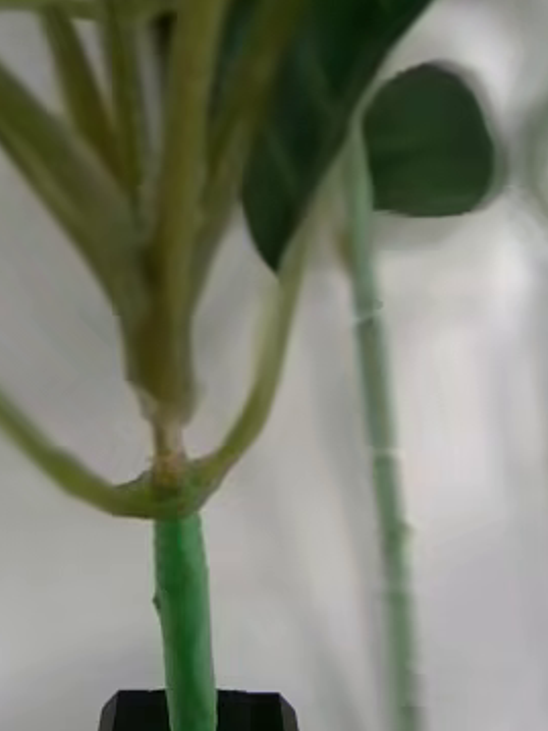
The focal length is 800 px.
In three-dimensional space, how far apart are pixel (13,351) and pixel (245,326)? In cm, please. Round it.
5

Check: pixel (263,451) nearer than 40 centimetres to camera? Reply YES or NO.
YES

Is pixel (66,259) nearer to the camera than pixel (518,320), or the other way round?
pixel (66,259)

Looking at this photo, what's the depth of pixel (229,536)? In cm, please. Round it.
19

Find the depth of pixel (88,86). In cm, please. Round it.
14

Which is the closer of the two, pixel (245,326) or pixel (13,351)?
pixel (13,351)

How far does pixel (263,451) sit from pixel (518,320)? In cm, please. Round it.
8

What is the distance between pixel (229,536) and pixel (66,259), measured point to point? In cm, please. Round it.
7

